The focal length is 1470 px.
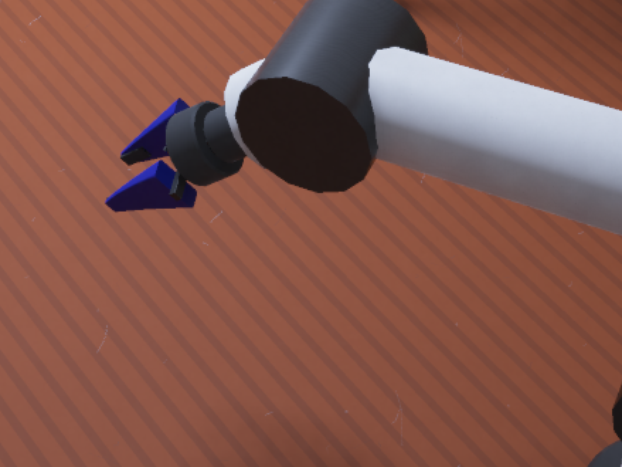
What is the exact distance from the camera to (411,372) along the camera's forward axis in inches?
51.32

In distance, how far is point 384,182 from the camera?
146.7 cm

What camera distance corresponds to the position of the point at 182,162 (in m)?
1.11

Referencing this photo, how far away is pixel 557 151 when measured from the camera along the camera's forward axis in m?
0.95

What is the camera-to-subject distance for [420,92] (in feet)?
3.25

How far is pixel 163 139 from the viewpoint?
116.7cm

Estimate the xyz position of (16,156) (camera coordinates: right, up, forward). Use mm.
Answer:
(-294, 76, 1495)

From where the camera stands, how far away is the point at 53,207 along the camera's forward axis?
1446mm

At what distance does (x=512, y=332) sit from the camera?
1333 mm

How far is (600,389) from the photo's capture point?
1288mm
